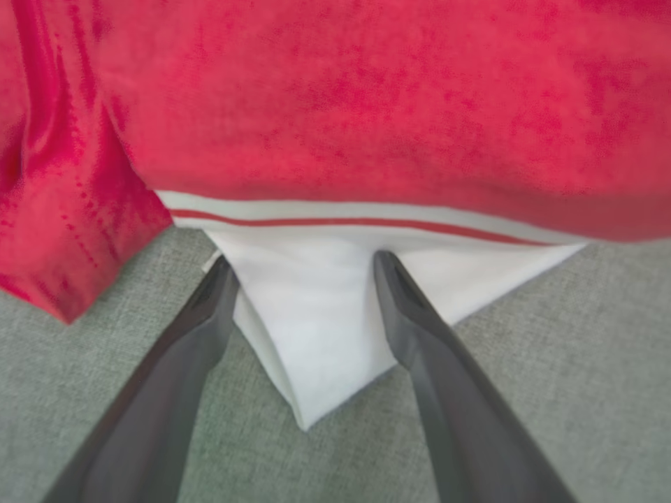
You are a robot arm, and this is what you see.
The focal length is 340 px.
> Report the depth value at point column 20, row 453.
72 millimetres
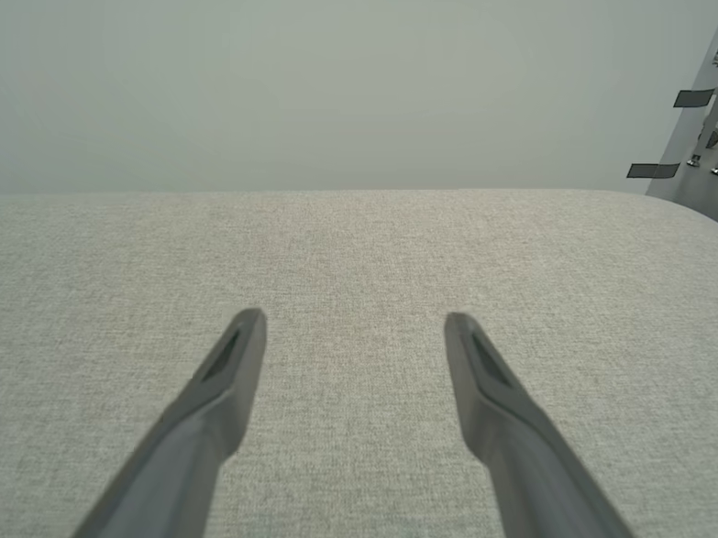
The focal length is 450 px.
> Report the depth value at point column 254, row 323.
98 millimetres
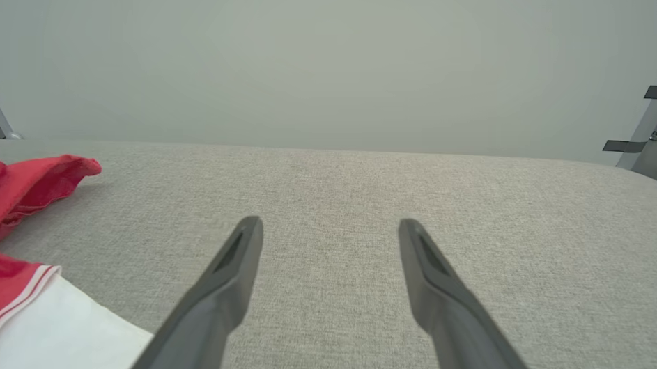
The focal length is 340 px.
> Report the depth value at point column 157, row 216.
260 millimetres
